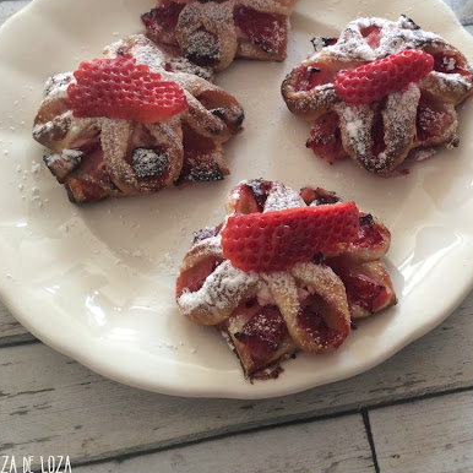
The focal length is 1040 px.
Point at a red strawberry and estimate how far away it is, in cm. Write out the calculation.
Position in the image: (288, 235)
Endpoints: (223, 248), (358, 222)
Span in the image = √((358 − 223)² + (248 − 222)²) = 137 px
Real span ≈ 5.0 cm
Distance from the camera = focal length × real span / span in the image = 1040 × 5.0 / 137 = 38.0 cm
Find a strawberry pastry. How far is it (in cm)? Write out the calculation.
Position in the image: (284, 272)
Endpoints: (177, 302), (387, 245)
Span in the image = √((387 − 177)² + (302 − 245)²) = 218 px
Real span ≈ 8.1 cm
Distance from the camera = focal length × real span / span in the image = 1040 × 8.1 / 218 = 38.6 cm
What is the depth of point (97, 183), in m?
0.411
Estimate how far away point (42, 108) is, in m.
0.418
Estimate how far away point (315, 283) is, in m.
0.381
